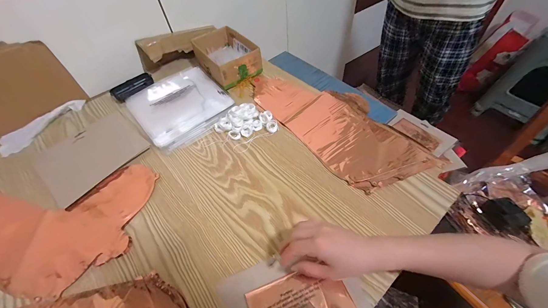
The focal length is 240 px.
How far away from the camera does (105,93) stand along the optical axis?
0.686 meters

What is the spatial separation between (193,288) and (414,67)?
3.731 feet

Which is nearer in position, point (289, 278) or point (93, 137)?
point (289, 278)

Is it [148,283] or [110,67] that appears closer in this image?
[148,283]

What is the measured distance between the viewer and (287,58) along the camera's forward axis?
73.0 cm

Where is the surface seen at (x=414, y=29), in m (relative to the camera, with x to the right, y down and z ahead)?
(0.530, -0.469, 0.915)

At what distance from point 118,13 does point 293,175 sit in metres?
0.616

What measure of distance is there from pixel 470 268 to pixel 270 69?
1.970ft

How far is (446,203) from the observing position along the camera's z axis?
16.46 inches

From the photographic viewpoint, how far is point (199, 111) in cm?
59.9

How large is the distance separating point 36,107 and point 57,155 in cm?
18.9

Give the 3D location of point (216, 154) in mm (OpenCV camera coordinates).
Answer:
(-123, 1, 523)

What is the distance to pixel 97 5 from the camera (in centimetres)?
58.9

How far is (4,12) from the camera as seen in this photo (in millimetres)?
496

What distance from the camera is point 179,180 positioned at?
0.489 metres

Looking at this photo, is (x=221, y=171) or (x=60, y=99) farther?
(x=60, y=99)

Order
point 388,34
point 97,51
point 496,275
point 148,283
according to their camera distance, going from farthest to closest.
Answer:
1. point 388,34
2. point 97,51
3. point 148,283
4. point 496,275

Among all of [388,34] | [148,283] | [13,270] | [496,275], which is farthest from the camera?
[388,34]

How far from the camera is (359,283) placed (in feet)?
1.153

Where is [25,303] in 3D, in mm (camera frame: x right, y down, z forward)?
(-382, 230, 373)

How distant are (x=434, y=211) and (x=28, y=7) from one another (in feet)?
2.928

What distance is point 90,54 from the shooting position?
0.625 meters

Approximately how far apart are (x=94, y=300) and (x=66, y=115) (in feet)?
1.632
